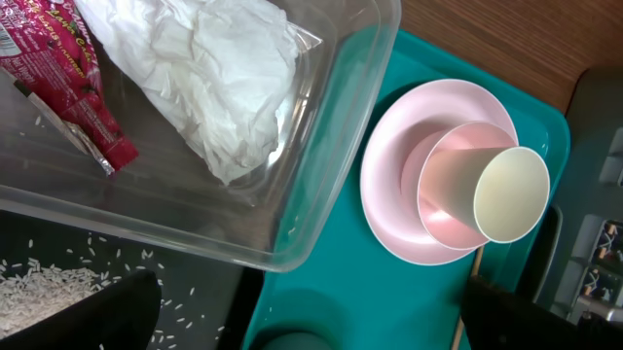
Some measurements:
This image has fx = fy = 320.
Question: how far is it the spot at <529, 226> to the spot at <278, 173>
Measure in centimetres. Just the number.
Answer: 21.6

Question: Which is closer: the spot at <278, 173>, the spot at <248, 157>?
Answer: spot at <248, 157>

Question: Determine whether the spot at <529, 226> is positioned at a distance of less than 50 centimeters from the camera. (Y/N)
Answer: Y

